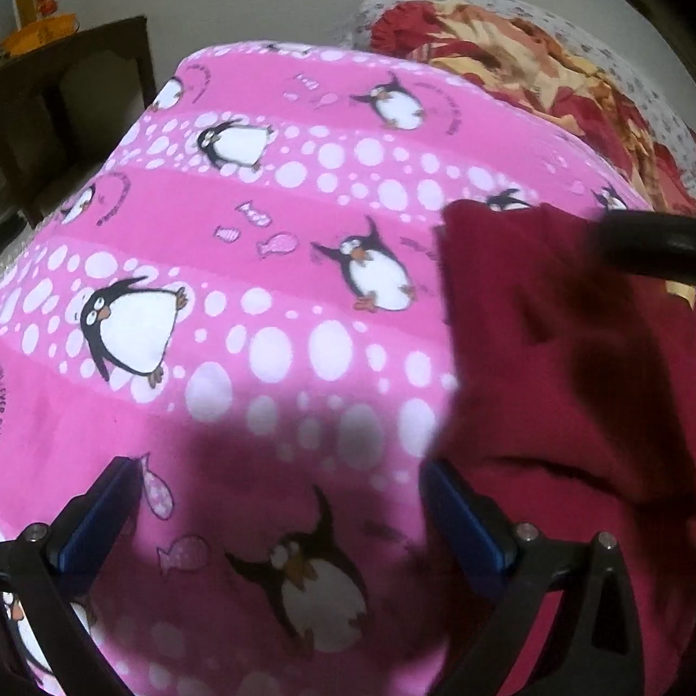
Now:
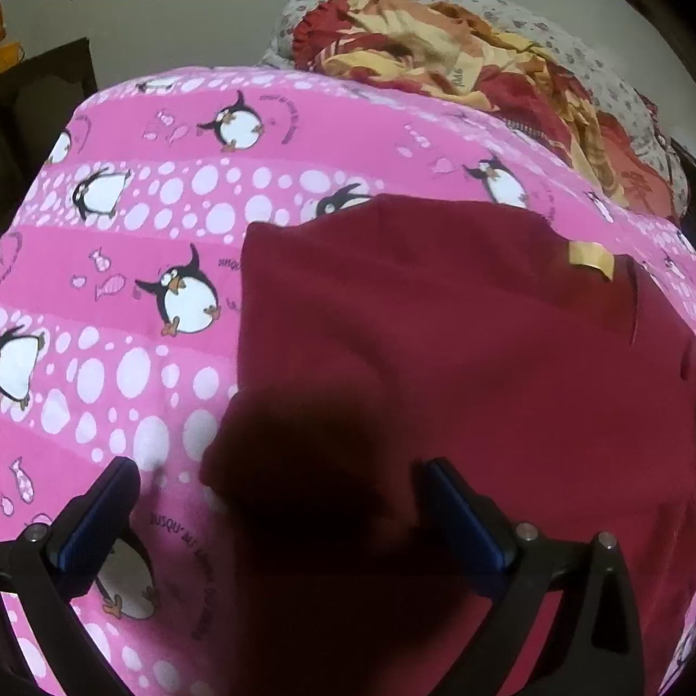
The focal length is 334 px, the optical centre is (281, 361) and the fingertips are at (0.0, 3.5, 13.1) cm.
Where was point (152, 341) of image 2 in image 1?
[347, 315]
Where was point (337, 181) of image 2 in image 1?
[500, 182]
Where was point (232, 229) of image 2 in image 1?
[407, 209]
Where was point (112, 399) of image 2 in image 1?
[304, 381]
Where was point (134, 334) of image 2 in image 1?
[324, 304]
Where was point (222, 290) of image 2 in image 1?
[411, 270]
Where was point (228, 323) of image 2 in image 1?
[427, 306]
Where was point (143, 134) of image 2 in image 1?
[282, 93]
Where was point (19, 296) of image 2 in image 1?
[135, 241]
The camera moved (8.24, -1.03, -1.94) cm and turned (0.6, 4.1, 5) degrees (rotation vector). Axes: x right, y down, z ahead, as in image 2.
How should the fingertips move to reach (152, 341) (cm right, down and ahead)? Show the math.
Match in image 1: (347, 315)
Lens distortion: small
Without the rotation = (347, 315) rotated by (-0.6, -4.1, -5) degrees = (318, 315)
Parallax in x = 318 - 152 = 166 px
Pixels from centre = 318 - 281 = 37 px
Depth = (focal length * move right - pixels from centre * move ahead) / parallax = (334 * 8.24 - 37 * (-1.94)) / 166 = (2752.16 - (-71.78)) / 166 = 2823.94 / 166 = 17.0 cm
Right of the camera ≈ -6.9 cm
Down from the camera ≈ -1.1 cm
Offset = (right, down, depth) - fingertips = (-6.9, -1.1, 17.0) - (0.0, 3.5, 13.1) = (-6.9, -4.6, 3.9) cm
If I closed now, would that point be between the fingertips? no
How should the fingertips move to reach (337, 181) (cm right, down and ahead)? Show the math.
Match in image 1: (500, 182)
Lens distortion: too large to triangulate
Estimated depth ≈ 18.7 cm
Right of the camera ≈ 3.6 cm
Down from the camera ≈ -11.4 cm
Offset = (right, down, depth) - fingertips = (3.6, -11.4, 18.7) - (0.0, 3.5, 13.1) = (3.6, -14.9, 5.6) cm
If I closed now, would that point be between the fingertips? no
